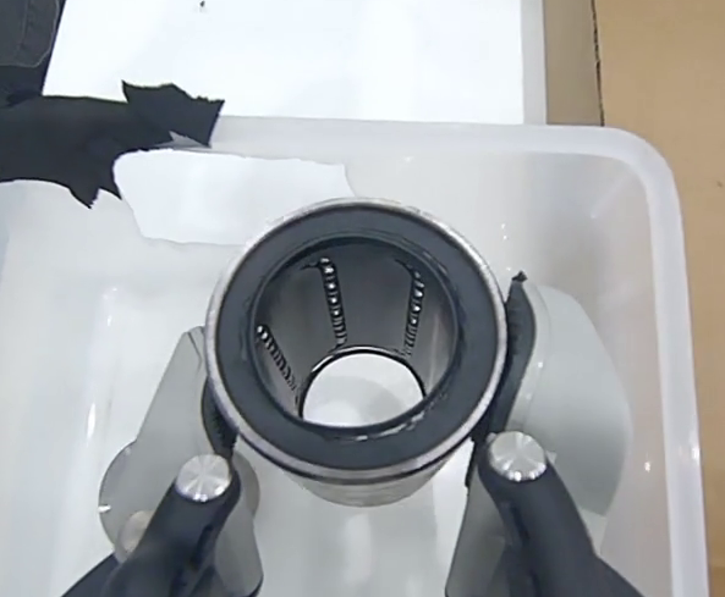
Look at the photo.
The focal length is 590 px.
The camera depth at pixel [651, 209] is 5.4 in.
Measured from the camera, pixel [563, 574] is 2.8 in away.
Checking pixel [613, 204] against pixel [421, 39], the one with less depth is pixel [613, 204].
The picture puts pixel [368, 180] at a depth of 6.3 in.
